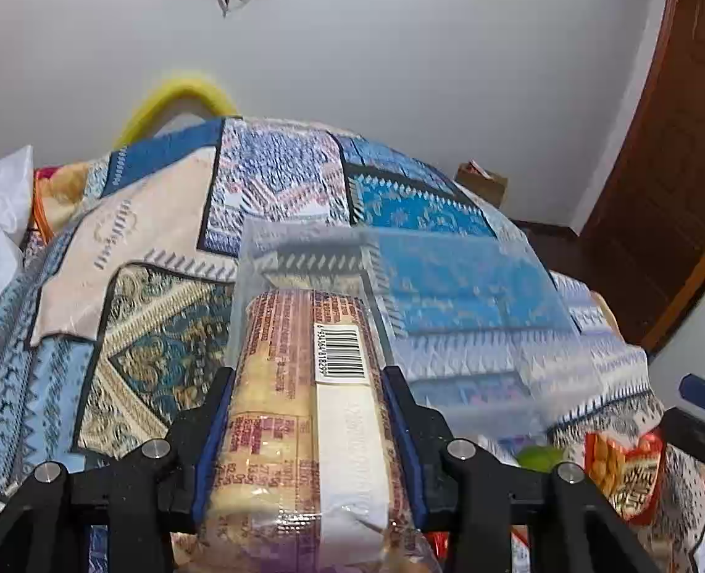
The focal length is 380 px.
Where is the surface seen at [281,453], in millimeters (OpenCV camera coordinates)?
(-14, 35, 73)

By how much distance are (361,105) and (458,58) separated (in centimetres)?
43.6

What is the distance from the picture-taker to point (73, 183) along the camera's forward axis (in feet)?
1.63

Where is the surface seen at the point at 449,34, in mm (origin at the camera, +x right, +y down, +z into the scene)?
(387, -923, 1148)

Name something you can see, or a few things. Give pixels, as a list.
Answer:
- clear plastic bin (433,313)
- brown door (692,142)

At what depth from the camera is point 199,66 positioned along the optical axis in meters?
1.01

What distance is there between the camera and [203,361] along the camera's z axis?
26.8cm

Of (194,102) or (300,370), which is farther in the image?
(194,102)

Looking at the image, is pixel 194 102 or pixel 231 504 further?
pixel 194 102

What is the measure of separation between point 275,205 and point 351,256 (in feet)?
0.38

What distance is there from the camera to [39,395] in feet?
0.67

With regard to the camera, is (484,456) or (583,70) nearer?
(484,456)

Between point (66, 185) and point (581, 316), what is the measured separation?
2.657ft

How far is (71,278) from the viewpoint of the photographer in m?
0.29

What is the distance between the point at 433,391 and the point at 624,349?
29.6cm

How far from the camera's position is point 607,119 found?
157.7 cm

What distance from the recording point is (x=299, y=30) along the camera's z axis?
1.03 meters

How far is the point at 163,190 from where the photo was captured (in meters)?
0.39
